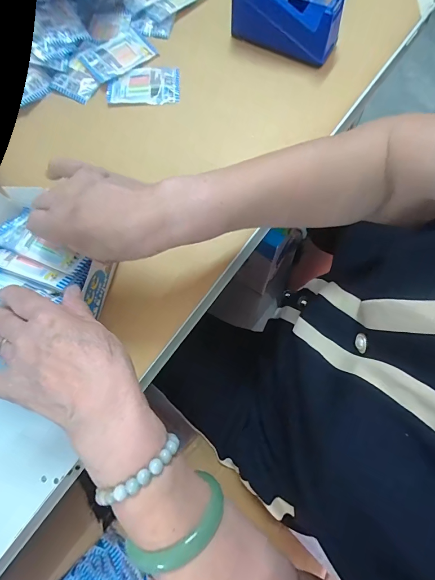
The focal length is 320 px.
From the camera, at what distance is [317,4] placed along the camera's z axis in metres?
0.414

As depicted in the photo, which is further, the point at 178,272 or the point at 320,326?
the point at 178,272

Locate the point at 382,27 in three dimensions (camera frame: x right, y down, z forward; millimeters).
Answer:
(320, -507, 620)

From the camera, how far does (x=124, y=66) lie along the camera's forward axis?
18.65 inches

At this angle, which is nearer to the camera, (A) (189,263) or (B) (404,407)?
(B) (404,407)

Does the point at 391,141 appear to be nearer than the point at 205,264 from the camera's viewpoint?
Yes

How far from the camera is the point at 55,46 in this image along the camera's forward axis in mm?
460

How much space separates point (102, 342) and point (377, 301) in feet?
0.712

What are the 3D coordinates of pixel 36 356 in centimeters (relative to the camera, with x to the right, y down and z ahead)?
(-12.8, 4.7, 22.7)

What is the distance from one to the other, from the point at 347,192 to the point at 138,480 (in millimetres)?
285

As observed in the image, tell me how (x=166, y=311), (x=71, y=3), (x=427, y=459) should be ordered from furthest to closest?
(x=71, y=3) > (x=166, y=311) > (x=427, y=459)

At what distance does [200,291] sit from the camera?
386 millimetres

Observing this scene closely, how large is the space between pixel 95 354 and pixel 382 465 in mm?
200

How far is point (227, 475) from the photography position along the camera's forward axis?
0.477 metres

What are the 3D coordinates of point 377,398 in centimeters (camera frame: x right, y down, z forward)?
(11.1, 7.6, 22.4)

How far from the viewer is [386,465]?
19.1 centimetres

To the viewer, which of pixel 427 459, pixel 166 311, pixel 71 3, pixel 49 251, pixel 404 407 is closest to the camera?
pixel 427 459

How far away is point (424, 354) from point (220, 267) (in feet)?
0.758

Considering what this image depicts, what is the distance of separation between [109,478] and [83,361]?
0.260 ft

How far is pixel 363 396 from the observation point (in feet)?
0.763

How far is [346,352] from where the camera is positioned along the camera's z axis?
0.296m

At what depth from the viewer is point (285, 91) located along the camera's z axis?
1.601 feet

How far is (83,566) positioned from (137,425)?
29.8 centimetres
